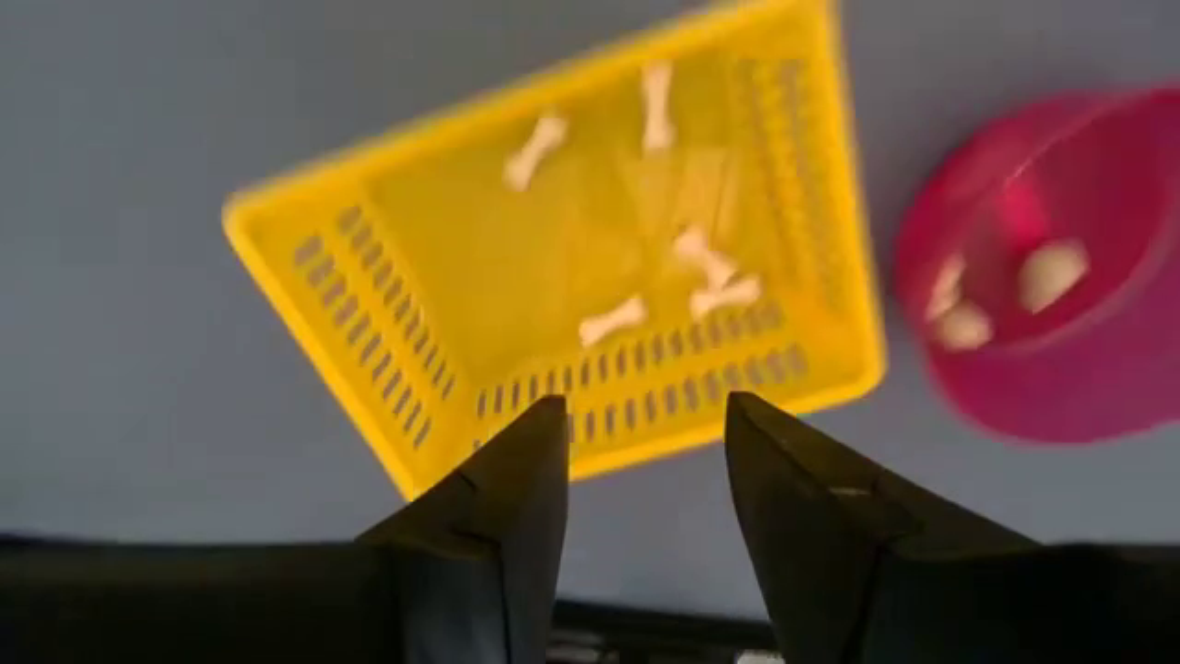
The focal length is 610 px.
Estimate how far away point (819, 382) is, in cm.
18.2
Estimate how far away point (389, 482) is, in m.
0.260
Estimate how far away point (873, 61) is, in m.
0.186
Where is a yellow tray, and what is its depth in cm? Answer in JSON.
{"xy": [332, 240], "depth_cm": 18.1}
